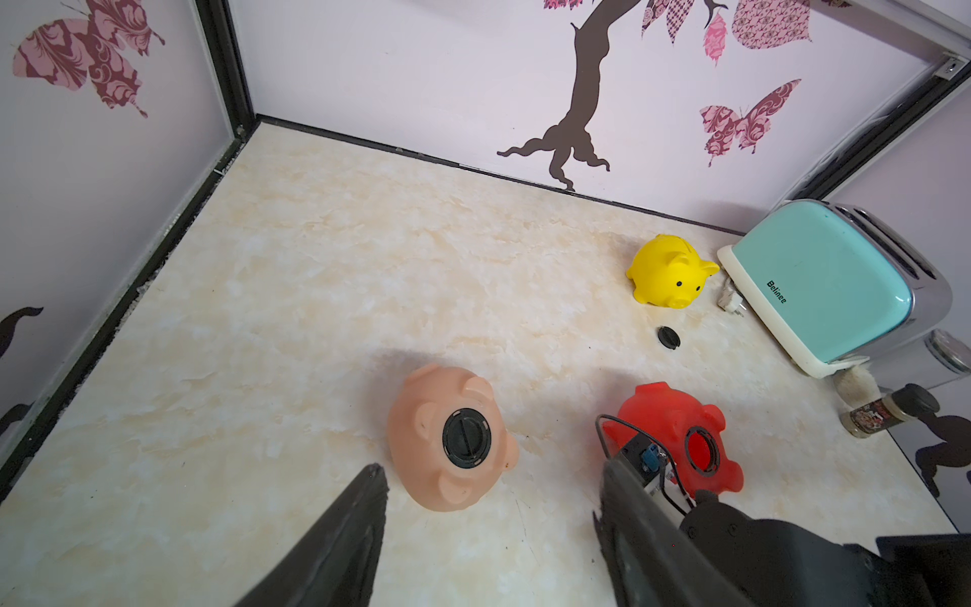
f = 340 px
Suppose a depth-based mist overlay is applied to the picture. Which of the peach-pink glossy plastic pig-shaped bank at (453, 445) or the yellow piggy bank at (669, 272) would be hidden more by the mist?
the yellow piggy bank
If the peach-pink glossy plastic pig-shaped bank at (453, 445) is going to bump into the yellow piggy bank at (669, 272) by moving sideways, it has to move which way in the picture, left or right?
right
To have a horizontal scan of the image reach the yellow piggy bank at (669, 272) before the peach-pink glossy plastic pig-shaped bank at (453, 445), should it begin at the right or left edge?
right
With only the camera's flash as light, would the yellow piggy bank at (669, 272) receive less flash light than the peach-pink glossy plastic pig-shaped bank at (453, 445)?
yes
